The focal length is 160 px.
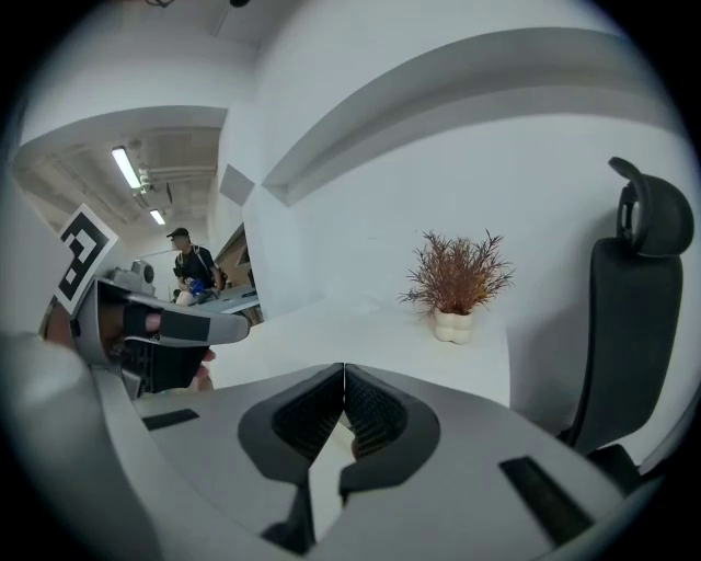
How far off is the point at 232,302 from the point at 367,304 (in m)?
1.14

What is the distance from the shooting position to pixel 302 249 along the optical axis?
3.071 feet

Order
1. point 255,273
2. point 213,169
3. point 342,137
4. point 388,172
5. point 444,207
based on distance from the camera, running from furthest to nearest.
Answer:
point 213,169
point 255,273
point 342,137
point 388,172
point 444,207

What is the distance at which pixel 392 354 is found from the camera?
1.227 feet

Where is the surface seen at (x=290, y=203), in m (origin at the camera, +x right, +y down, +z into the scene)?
(-0.354, -0.477, 0.919)

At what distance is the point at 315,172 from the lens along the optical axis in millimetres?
716

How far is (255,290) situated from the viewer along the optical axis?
4.634ft

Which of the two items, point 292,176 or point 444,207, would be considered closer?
point 444,207

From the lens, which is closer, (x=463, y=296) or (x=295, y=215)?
(x=463, y=296)

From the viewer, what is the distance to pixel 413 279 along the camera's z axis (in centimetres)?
53.6

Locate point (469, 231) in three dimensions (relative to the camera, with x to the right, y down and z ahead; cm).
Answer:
(32.8, -13.7, 38.4)

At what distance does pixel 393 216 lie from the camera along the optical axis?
1.723 feet

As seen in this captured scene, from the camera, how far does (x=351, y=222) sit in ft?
2.15

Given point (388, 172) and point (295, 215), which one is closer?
point (388, 172)

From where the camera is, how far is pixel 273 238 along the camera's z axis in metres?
0.90

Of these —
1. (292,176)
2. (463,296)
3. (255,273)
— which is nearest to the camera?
(463,296)

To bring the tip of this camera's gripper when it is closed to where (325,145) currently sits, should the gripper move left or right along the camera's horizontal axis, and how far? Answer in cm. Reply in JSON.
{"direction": "left", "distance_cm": 9.3}

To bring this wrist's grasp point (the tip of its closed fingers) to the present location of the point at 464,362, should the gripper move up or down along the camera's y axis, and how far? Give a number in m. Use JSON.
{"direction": "down", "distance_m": 0.120}

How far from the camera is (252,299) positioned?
1.27 metres

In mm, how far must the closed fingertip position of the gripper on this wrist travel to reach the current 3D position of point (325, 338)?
411

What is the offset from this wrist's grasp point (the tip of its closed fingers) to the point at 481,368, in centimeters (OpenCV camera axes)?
(27.6, 12.4, 15.4)

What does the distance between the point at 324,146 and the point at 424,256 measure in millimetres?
624

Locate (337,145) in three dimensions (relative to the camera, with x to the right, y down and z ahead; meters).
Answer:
(-0.048, -0.584, 0.588)

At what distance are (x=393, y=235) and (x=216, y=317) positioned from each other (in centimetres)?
53.9

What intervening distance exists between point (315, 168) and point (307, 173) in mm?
77

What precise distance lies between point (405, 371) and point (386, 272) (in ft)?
1.20

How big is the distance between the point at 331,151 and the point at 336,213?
0.28 meters
